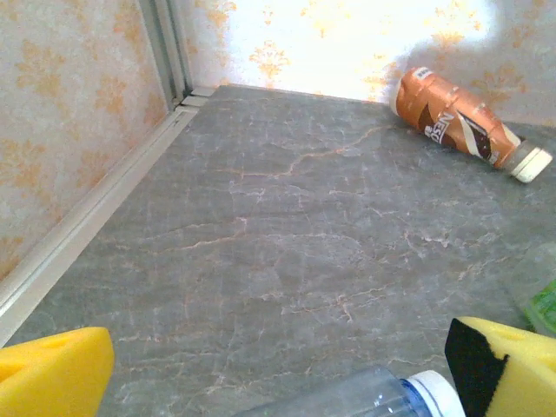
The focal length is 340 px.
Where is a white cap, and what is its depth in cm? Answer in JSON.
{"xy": [539, 158], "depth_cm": 31.7}
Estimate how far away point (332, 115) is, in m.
0.429
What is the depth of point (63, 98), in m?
0.356
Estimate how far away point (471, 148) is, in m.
0.347
